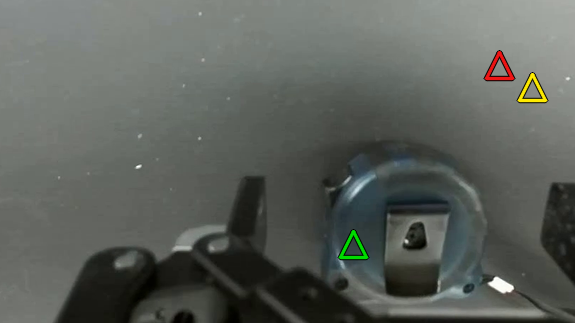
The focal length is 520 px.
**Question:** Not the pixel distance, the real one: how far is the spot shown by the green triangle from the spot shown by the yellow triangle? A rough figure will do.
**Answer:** ~95 millimeters

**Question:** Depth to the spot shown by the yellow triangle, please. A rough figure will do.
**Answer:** ~202 millimeters

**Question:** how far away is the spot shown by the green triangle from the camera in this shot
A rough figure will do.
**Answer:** ~192 millimeters

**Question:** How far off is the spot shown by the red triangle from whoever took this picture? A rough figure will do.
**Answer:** ~200 millimeters

